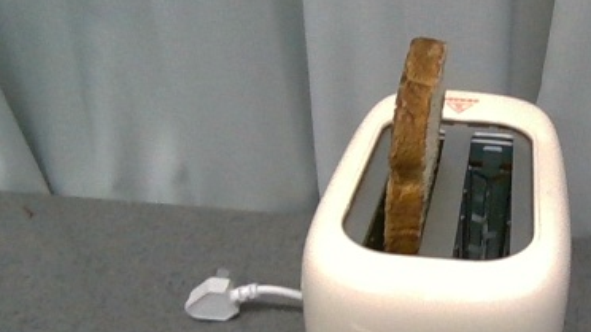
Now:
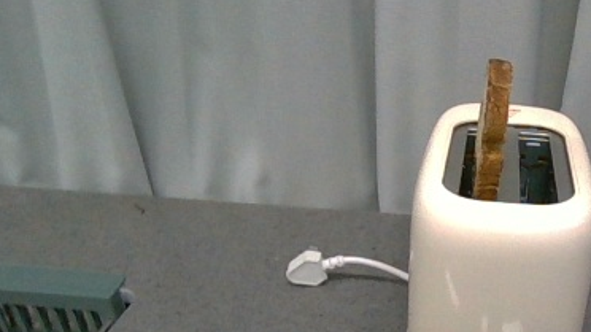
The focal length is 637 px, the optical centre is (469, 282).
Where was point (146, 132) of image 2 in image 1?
[34, 117]
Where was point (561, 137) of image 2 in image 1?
[529, 141]
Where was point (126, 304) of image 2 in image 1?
out of view
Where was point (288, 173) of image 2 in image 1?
[209, 169]
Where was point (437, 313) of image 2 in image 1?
out of view
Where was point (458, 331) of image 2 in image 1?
out of view
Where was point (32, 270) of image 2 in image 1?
out of view
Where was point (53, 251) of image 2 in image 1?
out of view
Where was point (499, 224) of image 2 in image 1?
[417, 289]
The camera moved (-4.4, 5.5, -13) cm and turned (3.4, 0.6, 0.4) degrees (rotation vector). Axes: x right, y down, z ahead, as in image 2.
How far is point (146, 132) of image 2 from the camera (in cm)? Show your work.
Same point in image 1: (34, 117)
Lens distortion: small
Without the rotation = (34, 117) rotated by (-3.4, -0.6, -0.4) degrees = (29, 159)
Disparity in x = 29 - 146 = -117 px
Pixels from centre = 29 - 469 = -440 px
Depth = (focal length * move right - pixels from centre * move ahead) / disparity = (637 * (-4.4) - (-440) * (-13)) / (-117) = (-2802.8 - 5720) / (-117) = -8522.8 / (-117) = 72.8 cm
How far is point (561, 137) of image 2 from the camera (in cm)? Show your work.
Same point in image 1: (529, 141)
Lens distortion: small
Without the rotation = (529, 141) rotated by (-3.4, -0.6, -0.4) degrees = (521, 180)
Disparity in y = 180 - 137 = 43 px
Pixels from centre = 180 - 282 = -102 px
Depth = (focal length * move down - pixels from centre * move ahead) / disparity = (637 * 5.5 - (-102) * (-13)) / 43 = (3503.5 - 1326) / 43 = 2177.5 / 43 = 50.6 cm
